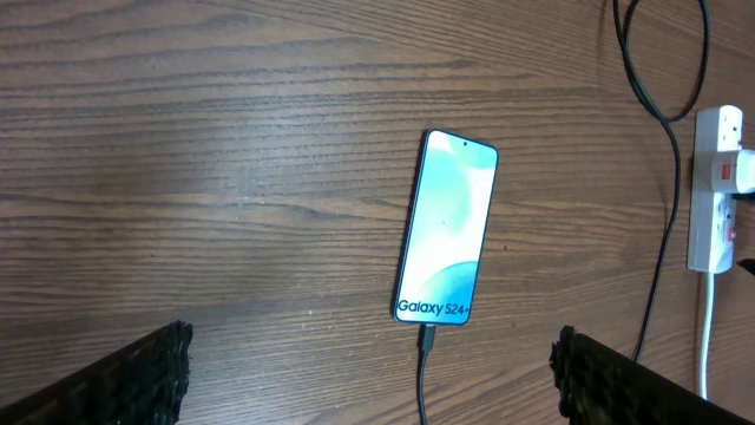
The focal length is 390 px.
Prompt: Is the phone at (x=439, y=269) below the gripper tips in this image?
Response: no

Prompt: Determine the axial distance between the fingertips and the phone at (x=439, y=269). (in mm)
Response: 194 millimeters

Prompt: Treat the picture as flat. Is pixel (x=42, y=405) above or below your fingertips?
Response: below

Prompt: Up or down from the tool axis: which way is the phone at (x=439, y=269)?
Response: down

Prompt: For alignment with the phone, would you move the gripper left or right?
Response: right

